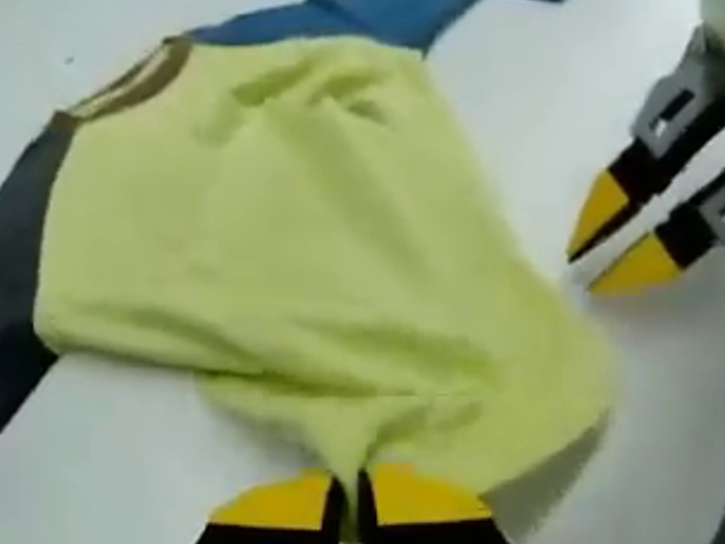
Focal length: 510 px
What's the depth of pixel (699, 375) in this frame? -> Approximately 21 cm.
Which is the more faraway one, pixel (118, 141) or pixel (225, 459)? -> Pixel (118, 141).
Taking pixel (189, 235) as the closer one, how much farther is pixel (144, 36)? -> Approximately 15 cm.
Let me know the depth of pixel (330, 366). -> Approximately 20 cm.
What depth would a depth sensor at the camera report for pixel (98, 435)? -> Approximately 21 cm.
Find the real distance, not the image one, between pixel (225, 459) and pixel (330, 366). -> Approximately 6 cm.
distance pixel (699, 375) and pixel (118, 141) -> Approximately 38 cm.
